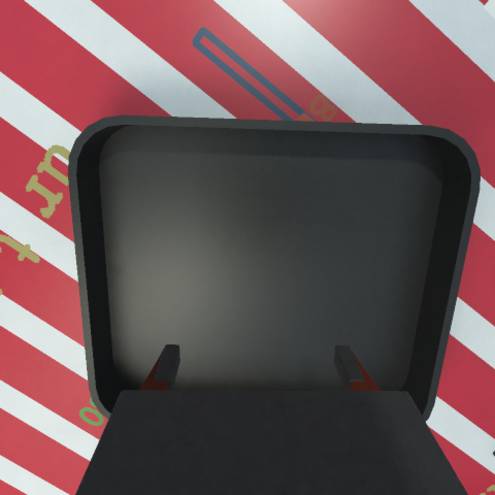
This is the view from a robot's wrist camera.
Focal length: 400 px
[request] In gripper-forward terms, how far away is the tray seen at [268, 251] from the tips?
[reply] 7.6 cm
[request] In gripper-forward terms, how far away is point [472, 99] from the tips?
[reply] 7.8 cm
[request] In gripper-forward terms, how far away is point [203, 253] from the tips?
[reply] 7.7 cm
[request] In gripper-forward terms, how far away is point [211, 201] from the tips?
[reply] 7.7 cm
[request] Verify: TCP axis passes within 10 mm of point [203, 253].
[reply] No
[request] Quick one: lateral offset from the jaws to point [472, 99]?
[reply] 10.9 cm right
